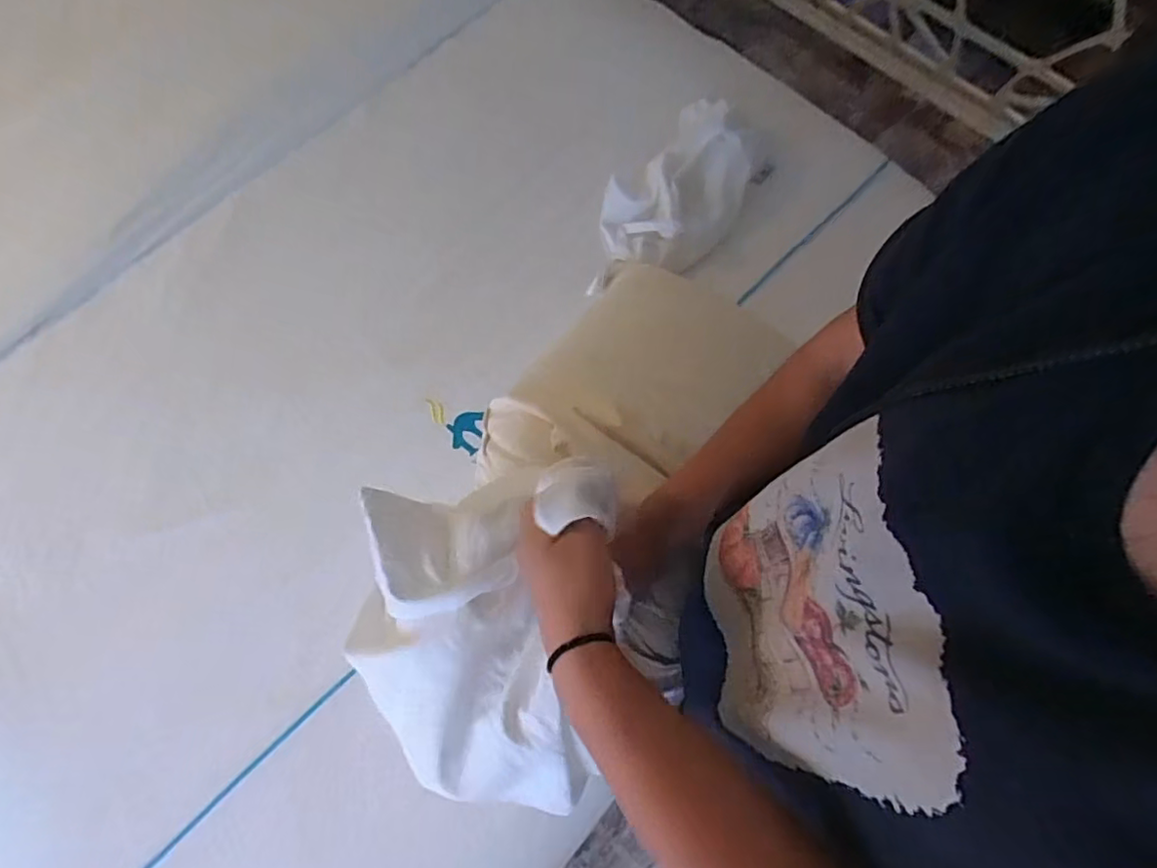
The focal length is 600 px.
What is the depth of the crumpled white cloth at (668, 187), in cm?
95.5
